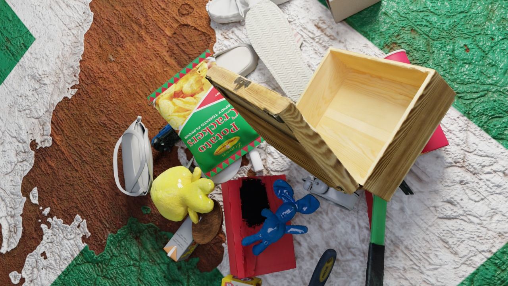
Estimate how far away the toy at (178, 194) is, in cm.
86.6
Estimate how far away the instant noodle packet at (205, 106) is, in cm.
88.4
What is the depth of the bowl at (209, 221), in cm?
84.1
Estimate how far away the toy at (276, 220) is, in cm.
72.9
